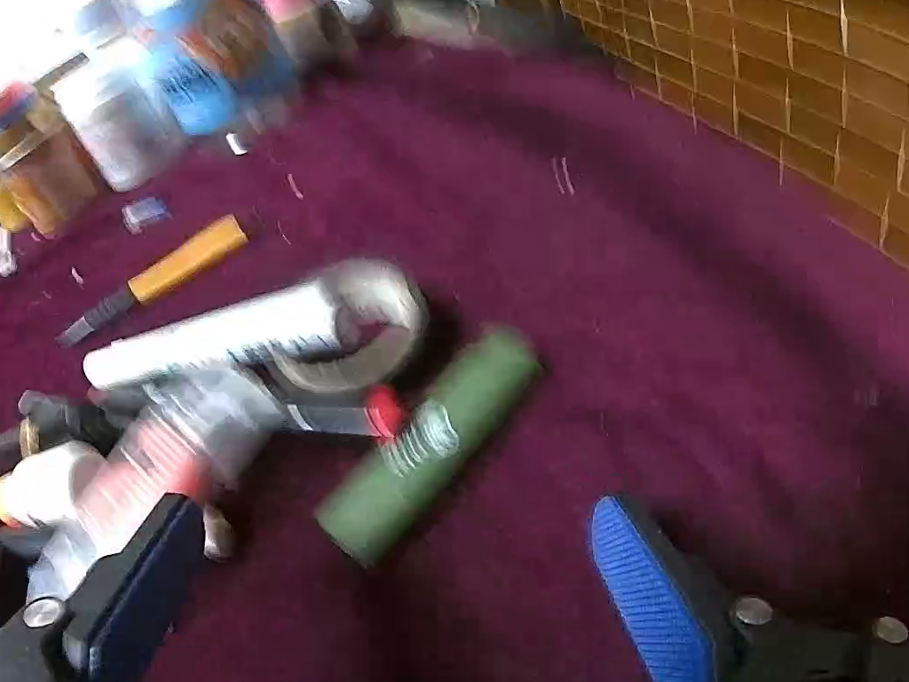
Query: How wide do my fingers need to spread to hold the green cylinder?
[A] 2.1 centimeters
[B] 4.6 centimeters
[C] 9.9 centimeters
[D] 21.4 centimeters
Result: [A]
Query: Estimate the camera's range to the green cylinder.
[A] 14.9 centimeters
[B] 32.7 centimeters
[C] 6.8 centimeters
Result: [A]
